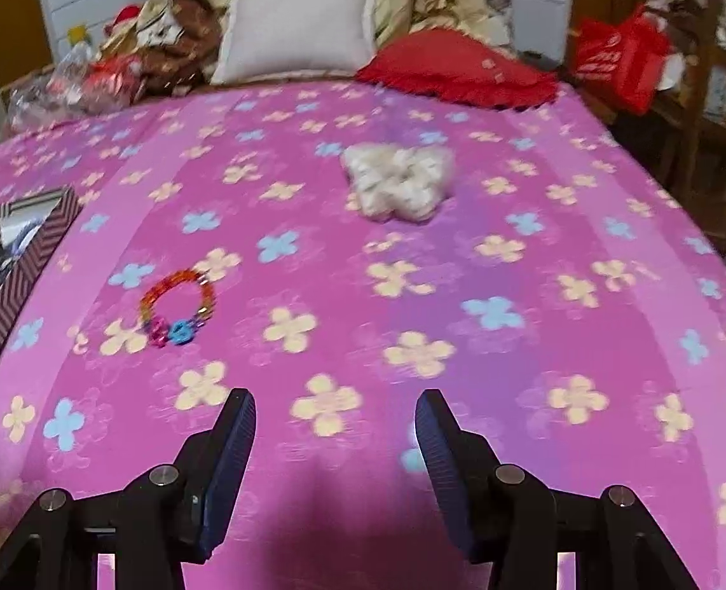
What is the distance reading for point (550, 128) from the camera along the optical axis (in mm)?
576

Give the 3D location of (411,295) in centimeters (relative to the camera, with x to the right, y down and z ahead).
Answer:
(3.8, 0.0, 30.2)

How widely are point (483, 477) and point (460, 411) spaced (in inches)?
6.47

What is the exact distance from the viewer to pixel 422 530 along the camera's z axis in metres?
0.182

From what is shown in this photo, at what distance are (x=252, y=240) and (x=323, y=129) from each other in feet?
0.873

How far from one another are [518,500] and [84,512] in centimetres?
9.1

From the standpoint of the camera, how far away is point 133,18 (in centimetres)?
79.5

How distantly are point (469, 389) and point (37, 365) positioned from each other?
1.117 ft

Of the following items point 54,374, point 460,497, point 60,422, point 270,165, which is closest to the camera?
point 460,497

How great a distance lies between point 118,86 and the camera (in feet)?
2.531

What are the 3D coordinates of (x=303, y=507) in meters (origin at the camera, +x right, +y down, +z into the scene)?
(-0.031, 0.116, 0.190)

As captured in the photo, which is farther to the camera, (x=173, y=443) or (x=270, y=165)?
(x=270, y=165)

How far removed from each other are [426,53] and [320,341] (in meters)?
0.689

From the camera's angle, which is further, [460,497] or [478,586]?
[478,586]

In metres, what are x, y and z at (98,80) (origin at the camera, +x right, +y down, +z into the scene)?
(-0.698, -0.589, 0.759)

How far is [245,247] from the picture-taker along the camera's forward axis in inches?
13.39

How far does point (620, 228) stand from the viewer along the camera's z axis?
14.98 inches

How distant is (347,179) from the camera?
0.424 meters

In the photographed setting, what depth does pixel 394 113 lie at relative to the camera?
0.579 meters

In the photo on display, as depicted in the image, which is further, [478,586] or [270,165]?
[270,165]

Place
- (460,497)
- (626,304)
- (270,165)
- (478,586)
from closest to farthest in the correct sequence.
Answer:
(460,497)
(478,586)
(626,304)
(270,165)

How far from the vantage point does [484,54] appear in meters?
0.642

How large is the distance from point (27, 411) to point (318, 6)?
1.068 meters
